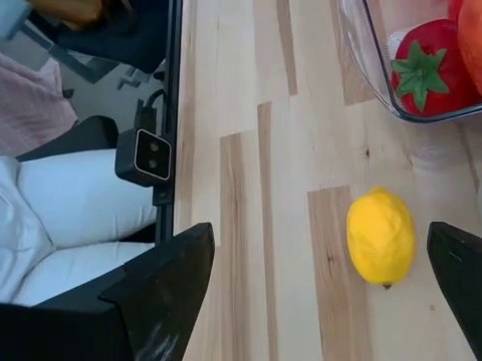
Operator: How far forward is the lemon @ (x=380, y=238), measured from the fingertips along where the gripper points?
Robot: Around 8.9 centimeters
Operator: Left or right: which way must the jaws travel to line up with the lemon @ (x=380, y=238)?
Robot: Right
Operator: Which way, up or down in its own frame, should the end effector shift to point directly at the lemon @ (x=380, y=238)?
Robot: Down
